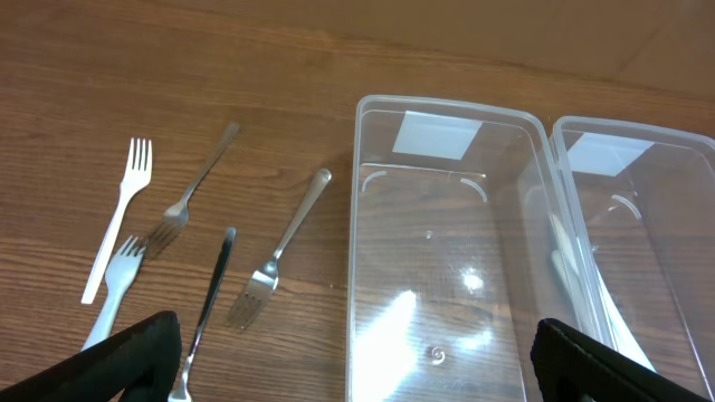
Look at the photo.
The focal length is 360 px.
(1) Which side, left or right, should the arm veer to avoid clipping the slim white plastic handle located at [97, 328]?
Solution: Right.
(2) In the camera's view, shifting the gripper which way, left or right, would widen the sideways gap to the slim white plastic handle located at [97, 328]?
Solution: Right.
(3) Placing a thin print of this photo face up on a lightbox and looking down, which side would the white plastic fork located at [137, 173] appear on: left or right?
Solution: Left.
